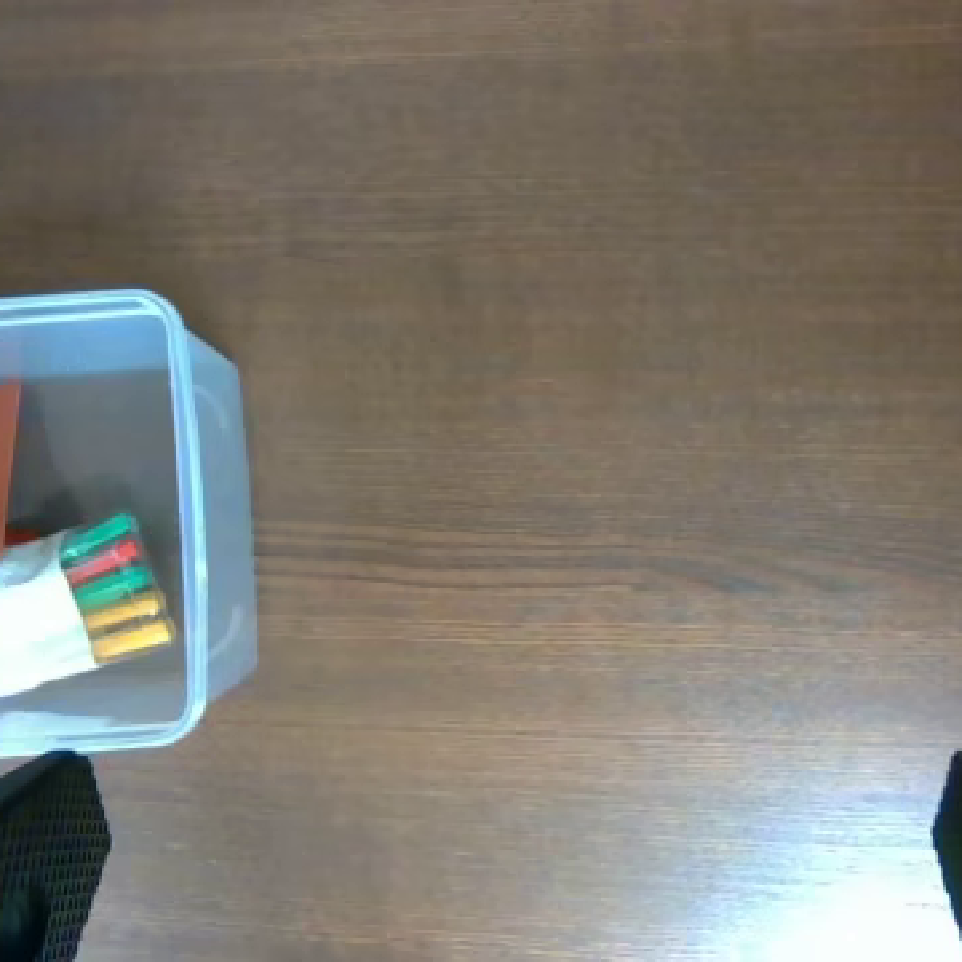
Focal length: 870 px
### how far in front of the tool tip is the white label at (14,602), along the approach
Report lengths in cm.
26.6 cm

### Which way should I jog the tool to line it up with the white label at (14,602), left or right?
Left

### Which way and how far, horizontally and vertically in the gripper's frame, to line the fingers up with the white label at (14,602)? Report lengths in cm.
Left by 23.1 cm, then down by 14.7 cm

